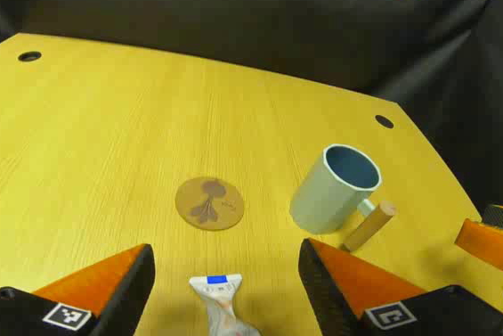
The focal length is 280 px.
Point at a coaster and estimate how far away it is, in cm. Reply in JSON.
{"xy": [206, 200], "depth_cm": 31.5}
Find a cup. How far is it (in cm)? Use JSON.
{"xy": [329, 205], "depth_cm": 27.2}
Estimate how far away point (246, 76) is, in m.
0.62
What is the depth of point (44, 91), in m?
0.40
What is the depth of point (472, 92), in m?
0.61
